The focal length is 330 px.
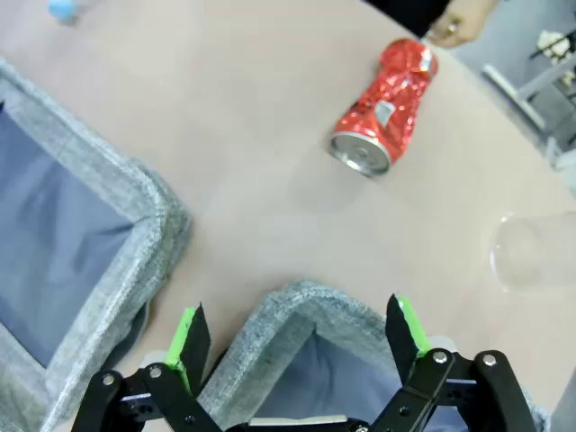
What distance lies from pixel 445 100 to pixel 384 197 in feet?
0.433

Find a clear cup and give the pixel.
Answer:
(535, 252)

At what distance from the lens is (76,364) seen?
14.8 centimetres

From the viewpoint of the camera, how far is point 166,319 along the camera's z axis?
231 mm

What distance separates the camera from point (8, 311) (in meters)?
0.206

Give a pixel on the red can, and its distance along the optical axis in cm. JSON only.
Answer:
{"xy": [385, 106], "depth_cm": 23.6}

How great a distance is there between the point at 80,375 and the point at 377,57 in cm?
35.3

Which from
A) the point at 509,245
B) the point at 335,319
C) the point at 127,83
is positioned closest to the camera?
the point at 335,319

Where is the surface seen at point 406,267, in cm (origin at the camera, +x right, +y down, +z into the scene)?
(10.0, 3.6, 26.2)

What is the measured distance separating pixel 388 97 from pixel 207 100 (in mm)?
149

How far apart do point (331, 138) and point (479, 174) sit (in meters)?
0.161

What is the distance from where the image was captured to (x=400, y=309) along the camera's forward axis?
120mm

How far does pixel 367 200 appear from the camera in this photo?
26.5 cm

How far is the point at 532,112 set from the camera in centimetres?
136.2

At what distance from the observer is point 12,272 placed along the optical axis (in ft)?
0.693

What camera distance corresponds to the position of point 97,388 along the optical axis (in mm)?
81

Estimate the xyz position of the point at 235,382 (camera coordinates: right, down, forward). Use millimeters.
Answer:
(-28, 87, 165)

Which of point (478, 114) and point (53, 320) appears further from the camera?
point (478, 114)
